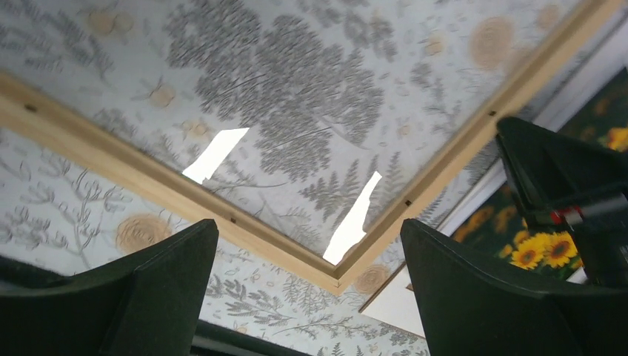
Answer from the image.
Find the left/right offset of the wooden frame bar at column 33, row 115 relative to the tips of the gripper. (in millimeters) Answer in JSON. Use signs: + is right.
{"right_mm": -158}

If the gripper moves 100 mm in the direction it points, is it still short of the wooden frame bar at column 33, row 115, or not? Answer in JSON.
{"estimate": false}

